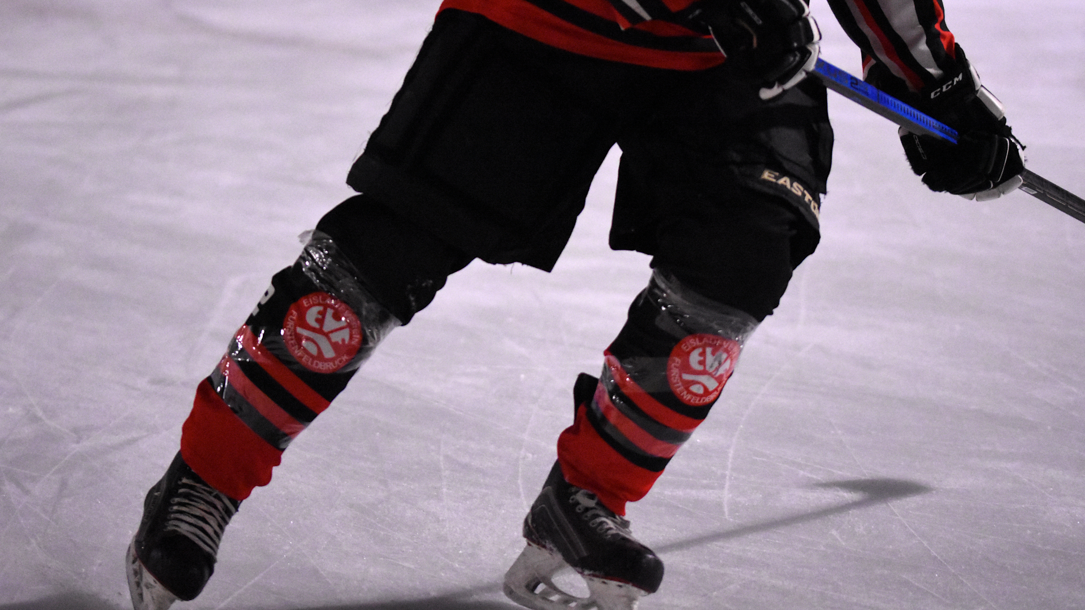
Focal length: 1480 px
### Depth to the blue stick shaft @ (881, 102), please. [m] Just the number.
2.28

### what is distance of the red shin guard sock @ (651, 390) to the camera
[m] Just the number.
2.09

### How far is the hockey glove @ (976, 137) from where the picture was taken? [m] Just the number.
2.43

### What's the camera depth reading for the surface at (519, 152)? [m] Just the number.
2.08

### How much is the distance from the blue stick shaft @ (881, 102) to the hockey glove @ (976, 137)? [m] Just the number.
0.25

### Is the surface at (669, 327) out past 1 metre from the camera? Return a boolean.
true

